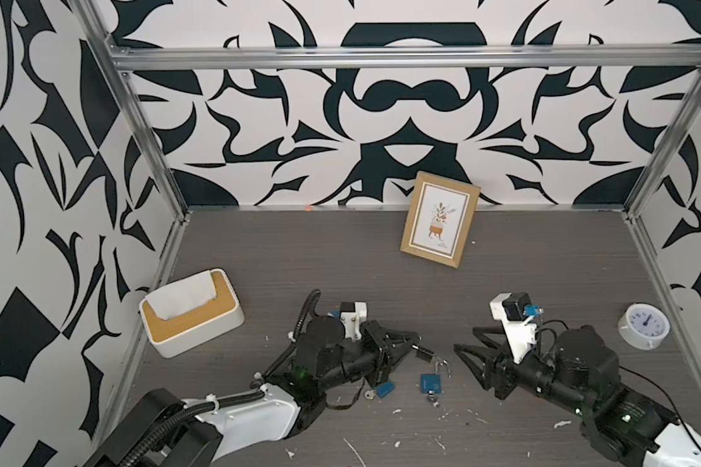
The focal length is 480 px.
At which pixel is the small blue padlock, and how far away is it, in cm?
(430, 383), 92.9 cm
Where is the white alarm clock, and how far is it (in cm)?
(643, 325), 100.0 cm
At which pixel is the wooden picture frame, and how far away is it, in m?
(440, 213), 1.090 m
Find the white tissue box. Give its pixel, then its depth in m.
(186, 315), 0.971 m
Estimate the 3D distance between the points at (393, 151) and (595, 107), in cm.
46.6
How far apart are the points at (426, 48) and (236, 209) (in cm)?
64.4
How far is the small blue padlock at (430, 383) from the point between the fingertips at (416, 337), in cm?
15.0
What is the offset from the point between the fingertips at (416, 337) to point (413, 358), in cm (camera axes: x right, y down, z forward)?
0.1, 6.5, 13.7
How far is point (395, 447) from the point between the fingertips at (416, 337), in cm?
21.1
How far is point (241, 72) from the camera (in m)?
0.998
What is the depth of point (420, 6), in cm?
89.7
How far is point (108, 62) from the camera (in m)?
0.943
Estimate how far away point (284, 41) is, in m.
0.941
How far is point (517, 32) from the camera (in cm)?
94.0
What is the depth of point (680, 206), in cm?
110.2
